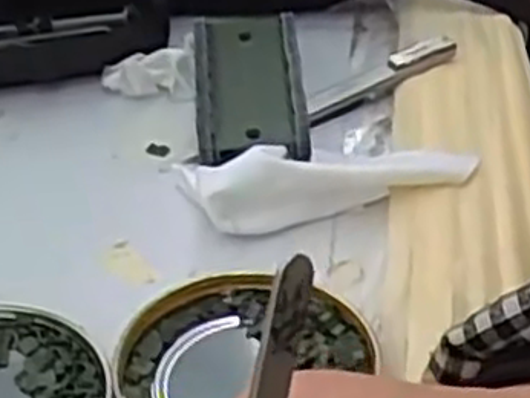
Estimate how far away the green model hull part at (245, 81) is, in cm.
42.8
